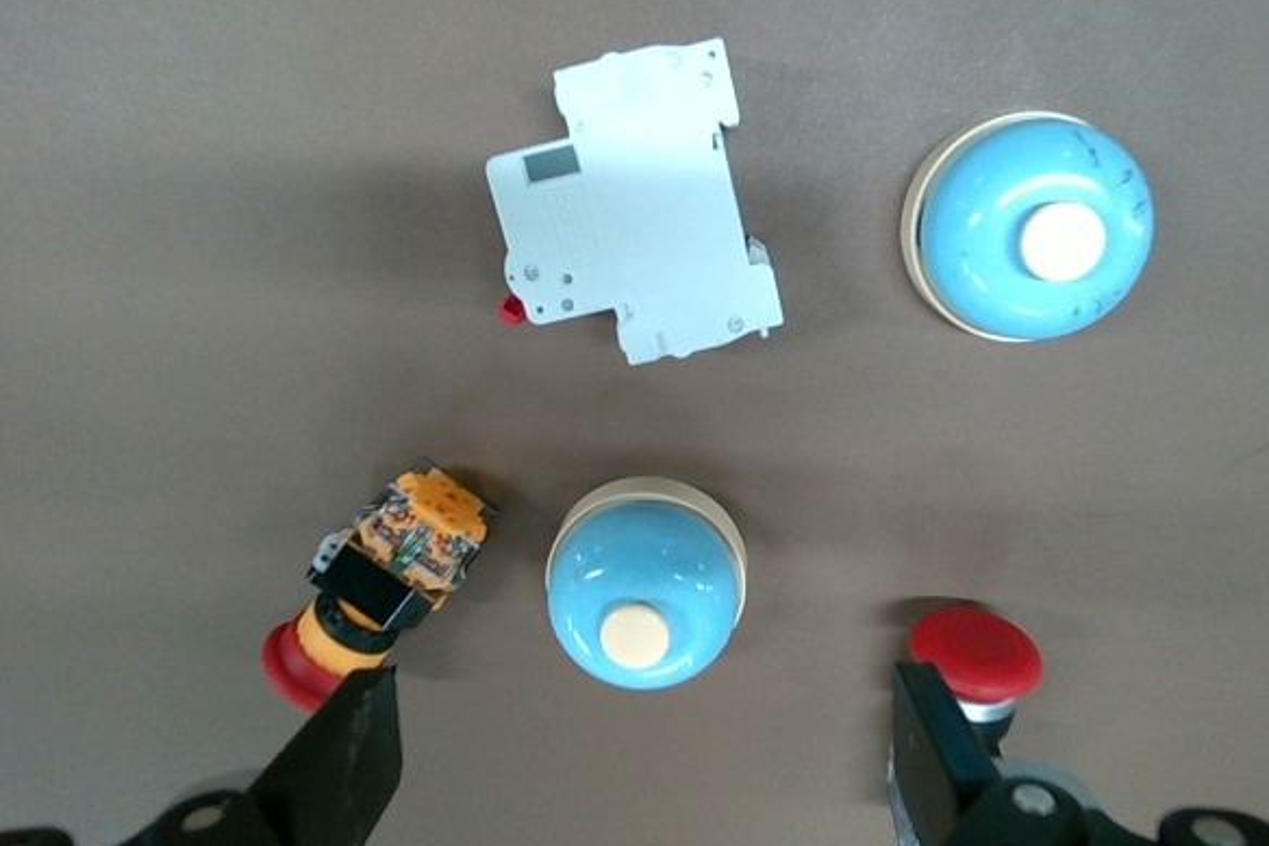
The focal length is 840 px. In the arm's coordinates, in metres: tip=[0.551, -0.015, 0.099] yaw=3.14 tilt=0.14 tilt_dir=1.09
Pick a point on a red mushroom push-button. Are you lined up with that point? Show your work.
Red mushroom push-button: pixel (972, 655)
Going straight down, the gripper lands at: (682, 490)
Offset right in the image ~ 0.086 m
Offset up in the image ~ -0.044 m
Image right, in the arm's axes = (cos(yaw), sin(yaw)) = (cos(3.14), sin(3.14)) = (-1.000, 0.002)
Image up, in the arm's axes = (-sin(yaw), cos(yaw)) = (-0.002, -1.000)
Move = offset right * image right + offset up * image up = 0.086 * (-1.000, 0.002) + (-0.044) * (-0.002, -1.000) = (-0.086, 0.044) m
New position = tip + move = (0.551, -0.015) + (-0.086, 0.044) = (0.465, 0.029) m
Distance to move = sqrt((-0.086)**2 + 0.044**2) = 0.097 m
Lined up (within 0.02 m)? 0.097 >= 0.02, so no
